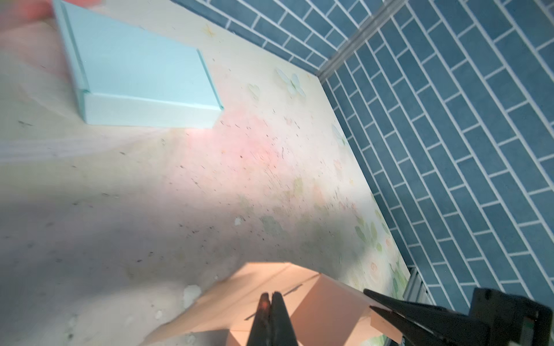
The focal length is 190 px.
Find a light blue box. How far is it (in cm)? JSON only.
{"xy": [143, 82], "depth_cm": 21.7}
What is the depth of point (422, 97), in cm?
58.3
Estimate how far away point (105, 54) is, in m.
0.201
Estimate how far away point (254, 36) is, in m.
0.531
